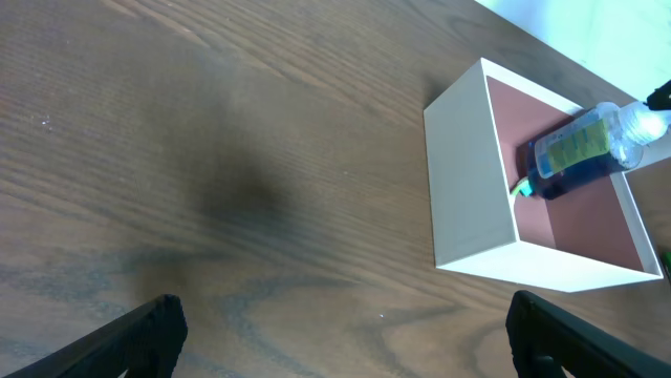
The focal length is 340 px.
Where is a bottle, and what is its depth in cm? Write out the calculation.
Position in the image: (592, 148)
Endpoints: (586, 114), (609, 173)
Apparent size = sqrt((609 - 586)^2 + (173 - 114)^2) = 63 px
Actual size: about 6.7 cm
Distance = focal length * actual size / apparent size = 340 * 6.7 / 63 = 36.2 cm
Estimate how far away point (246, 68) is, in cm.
31.8
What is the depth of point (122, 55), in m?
0.270
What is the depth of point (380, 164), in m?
0.342
